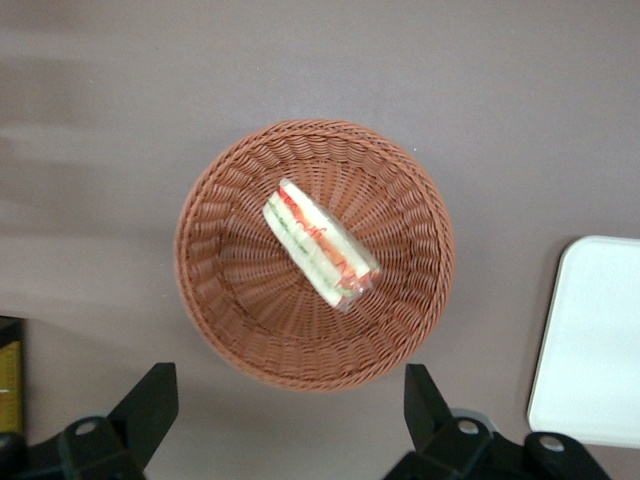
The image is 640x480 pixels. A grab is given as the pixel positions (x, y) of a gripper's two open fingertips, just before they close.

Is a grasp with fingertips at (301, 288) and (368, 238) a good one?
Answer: Yes

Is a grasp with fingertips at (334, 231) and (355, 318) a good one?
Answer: No

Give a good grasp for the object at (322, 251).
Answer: [[304, 281], [351, 231]]

